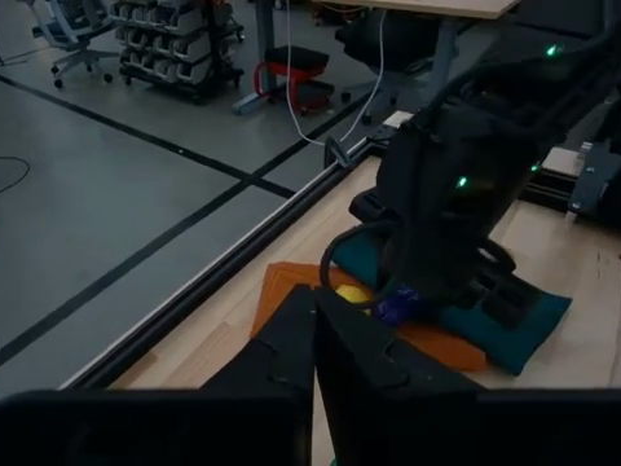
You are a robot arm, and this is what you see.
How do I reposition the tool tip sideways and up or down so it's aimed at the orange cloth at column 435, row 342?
right: 5.9 in; down: 7.5 in
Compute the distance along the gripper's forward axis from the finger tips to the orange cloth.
roughly 10.4 in
